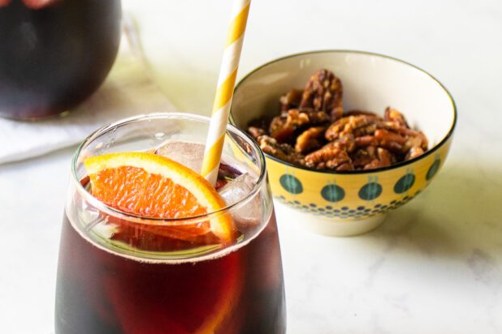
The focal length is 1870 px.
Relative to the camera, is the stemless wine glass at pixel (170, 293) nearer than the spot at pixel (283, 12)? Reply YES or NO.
YES.

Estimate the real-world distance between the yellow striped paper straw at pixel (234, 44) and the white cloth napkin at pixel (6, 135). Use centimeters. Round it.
26

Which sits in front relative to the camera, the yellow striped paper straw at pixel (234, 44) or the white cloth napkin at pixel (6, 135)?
yellow striped paper straw

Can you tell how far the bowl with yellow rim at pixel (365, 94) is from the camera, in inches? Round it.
37

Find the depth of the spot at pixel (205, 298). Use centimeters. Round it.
73

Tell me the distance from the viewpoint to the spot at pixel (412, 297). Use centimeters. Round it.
87

